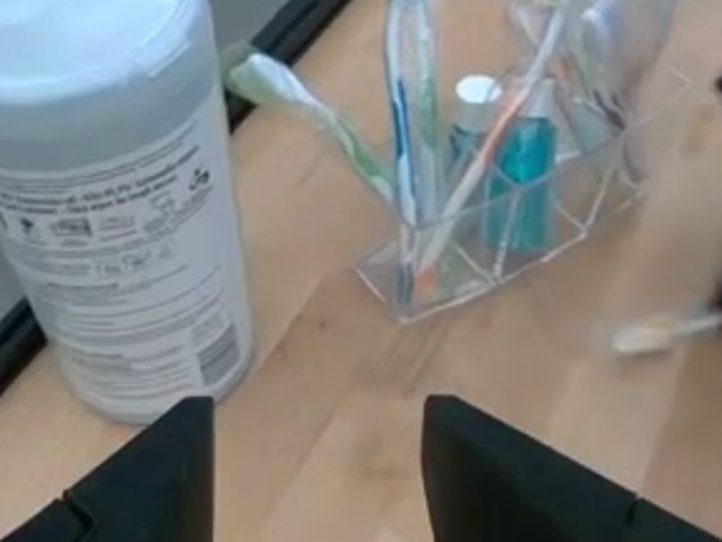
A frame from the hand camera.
How far from the spot at (670,422) is the spot at (307,324)? Give it in cm. Roughly is fine. Return JSON. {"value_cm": 19}
which is nearer, the spot at (460,48) or the spot at (307,324)
Return JSON. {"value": "spot at (307,324)"}
For this image, determine the depth of the spot at (382,149). Give it in cm. Roughly is fine. Return JSON. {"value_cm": 53}
Say how far the spot at (557,508) is from the spot at (134,518). Give it in cm. Roughly is fine. Return JSON. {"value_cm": 4}
Compared with the spot at (670,422), is the spot at (134,518) farther from the camera? Return JSON. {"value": false}
For the spot at (557,508) and the spot at (61,337), whose distance to the camera is larger? Return JSON. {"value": "spot at (61,337)"}
